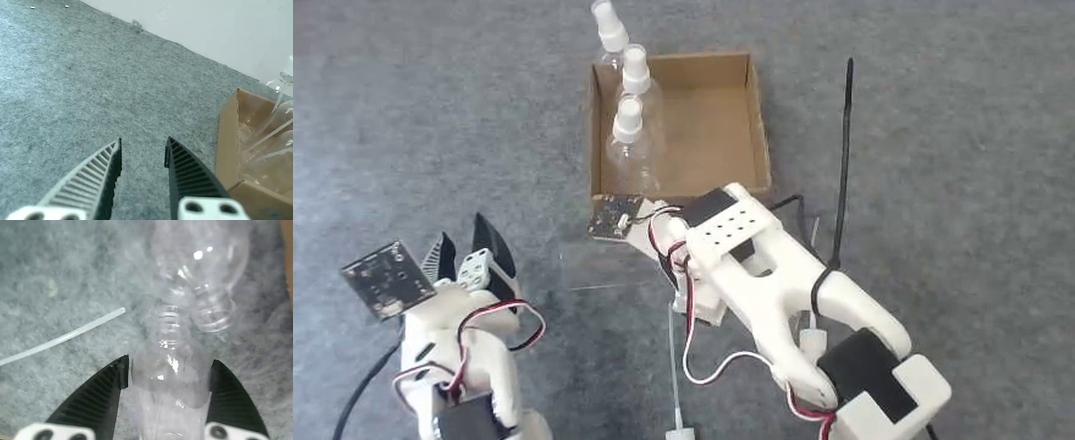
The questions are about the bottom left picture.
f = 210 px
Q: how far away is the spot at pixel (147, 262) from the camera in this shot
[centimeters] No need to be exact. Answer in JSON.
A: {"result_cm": 11}
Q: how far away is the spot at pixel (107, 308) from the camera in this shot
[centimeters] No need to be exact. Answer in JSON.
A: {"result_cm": 12}
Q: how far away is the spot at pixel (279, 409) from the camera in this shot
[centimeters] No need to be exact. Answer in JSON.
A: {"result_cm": 16}
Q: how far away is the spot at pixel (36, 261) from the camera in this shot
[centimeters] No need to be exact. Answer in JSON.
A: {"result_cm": 11}
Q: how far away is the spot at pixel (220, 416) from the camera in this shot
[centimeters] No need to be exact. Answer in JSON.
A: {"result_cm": 8}
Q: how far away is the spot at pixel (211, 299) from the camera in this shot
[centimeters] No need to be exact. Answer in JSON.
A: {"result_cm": 12}
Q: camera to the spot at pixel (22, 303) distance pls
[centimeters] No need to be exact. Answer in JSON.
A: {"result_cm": 12}
